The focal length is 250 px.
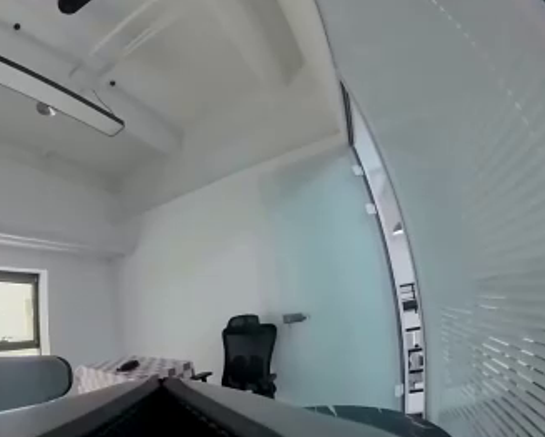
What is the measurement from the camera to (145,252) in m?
2.933

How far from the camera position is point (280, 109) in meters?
2.892

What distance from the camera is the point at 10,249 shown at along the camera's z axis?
1.820 m

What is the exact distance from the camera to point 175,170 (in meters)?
3.113

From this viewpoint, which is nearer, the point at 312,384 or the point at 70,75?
the point at 70,75

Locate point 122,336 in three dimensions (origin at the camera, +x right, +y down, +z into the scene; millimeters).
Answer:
(-1949, 1611, 2755)

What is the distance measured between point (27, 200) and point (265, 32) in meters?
3.148

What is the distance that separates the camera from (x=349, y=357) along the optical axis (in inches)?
79.74

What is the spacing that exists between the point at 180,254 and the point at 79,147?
1941 mm

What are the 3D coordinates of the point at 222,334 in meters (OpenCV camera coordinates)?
(-0.432, 1.127, 2.290)

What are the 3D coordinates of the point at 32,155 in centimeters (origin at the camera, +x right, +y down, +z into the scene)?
(-277.8, -92.0, 213.5)

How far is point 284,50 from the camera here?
105.38 inches

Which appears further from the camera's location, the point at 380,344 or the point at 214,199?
the point at 214,199

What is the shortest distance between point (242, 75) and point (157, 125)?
1.160 metres

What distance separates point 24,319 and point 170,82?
3389 mm

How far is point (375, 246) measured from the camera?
220.8cm

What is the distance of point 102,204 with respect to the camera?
2.988 meters

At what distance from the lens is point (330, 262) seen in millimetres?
2265

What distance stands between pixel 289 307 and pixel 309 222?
30.56 inches

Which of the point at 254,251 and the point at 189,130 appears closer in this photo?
the point at 254,251

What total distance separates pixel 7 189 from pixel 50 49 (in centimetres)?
157.9
